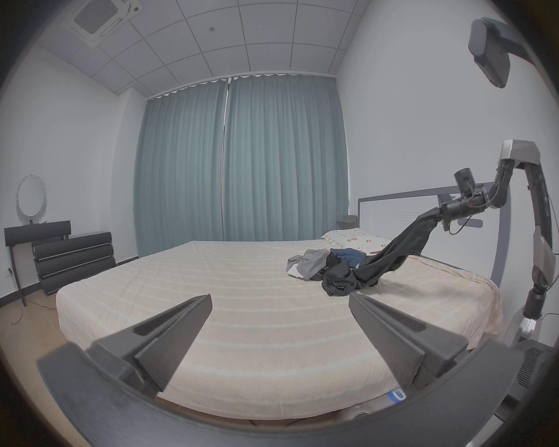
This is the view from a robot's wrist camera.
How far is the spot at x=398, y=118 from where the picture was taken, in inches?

33.2

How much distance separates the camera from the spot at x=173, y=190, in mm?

1871

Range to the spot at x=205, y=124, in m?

1.801

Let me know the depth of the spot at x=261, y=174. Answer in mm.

1882

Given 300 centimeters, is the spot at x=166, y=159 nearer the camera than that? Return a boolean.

True

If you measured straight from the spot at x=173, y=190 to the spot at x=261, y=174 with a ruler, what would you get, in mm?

1295

